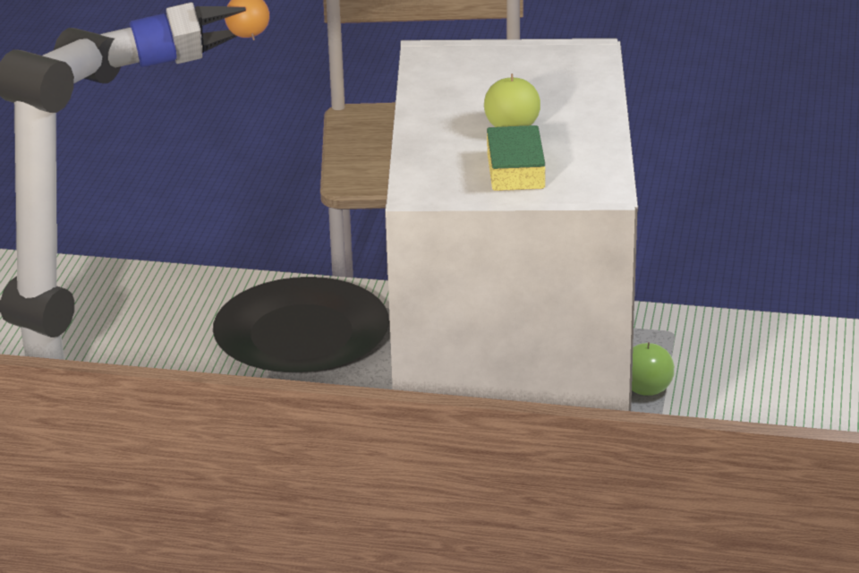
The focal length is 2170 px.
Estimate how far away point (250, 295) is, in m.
3.242
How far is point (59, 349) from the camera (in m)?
2.985
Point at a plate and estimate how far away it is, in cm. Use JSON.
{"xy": [301, 324], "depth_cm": 319.2}
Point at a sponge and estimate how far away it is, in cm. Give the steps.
Pixel: (515, 158)
Edges: (488, 159), (543, 156)
Span in pixels = sqrt((543 - 488)**2 + (159 - 156)**2) = 55 px
Actual span ~ 6.8 cm
Depth = focal length * actual span / span in pixels = 2170 * 6.8 / 55 = 268.3 cm
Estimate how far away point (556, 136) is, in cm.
276.6
